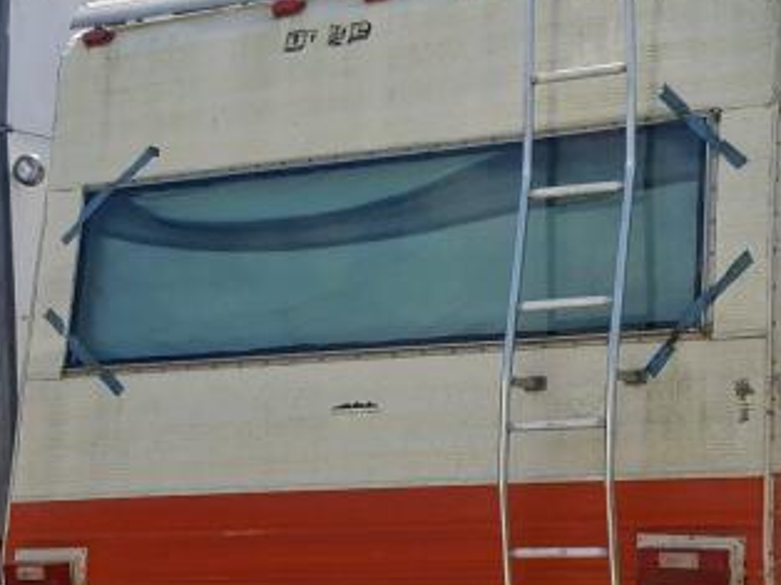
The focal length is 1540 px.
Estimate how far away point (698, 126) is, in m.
4.332
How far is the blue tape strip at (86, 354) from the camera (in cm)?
503.1
